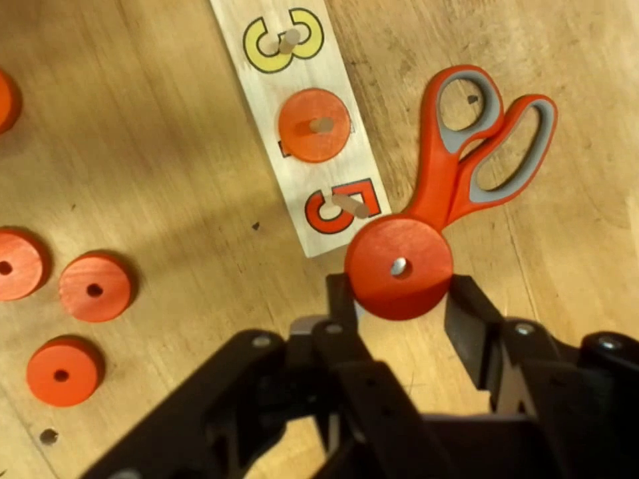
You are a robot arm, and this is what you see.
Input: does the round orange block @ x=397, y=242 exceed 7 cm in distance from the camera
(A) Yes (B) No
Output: (A) Yes
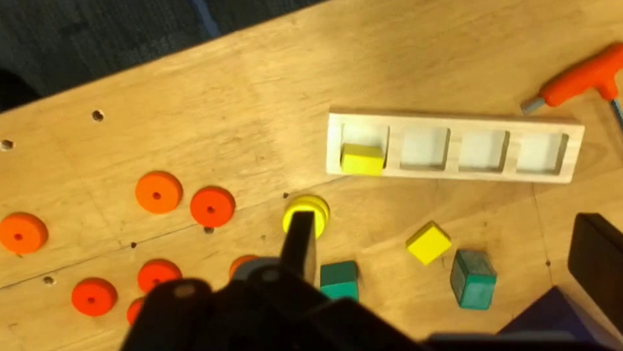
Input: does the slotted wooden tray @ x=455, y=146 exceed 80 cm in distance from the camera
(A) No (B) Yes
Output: (A) No
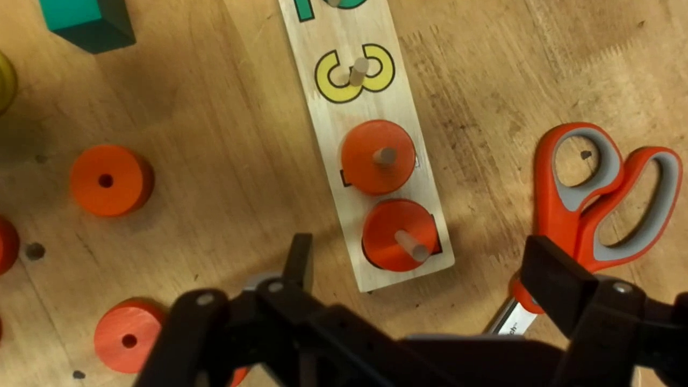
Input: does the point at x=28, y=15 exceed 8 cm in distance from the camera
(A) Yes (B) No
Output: (A) Yes
